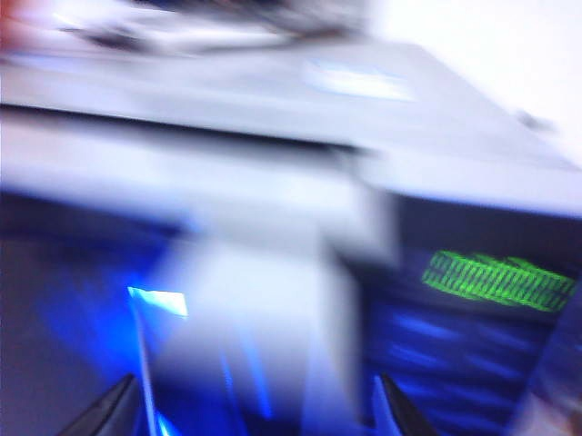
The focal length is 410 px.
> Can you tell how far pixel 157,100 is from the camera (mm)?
Approximately 161mm.
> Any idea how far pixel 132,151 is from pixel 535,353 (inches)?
Approximately 5.9in.
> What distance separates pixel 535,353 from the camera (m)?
Approximately 0.145m.
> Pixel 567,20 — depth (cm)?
Approximately 47.1cm.
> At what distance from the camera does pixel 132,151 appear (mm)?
Approximately 128mm.
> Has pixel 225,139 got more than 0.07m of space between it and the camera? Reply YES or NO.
YES.
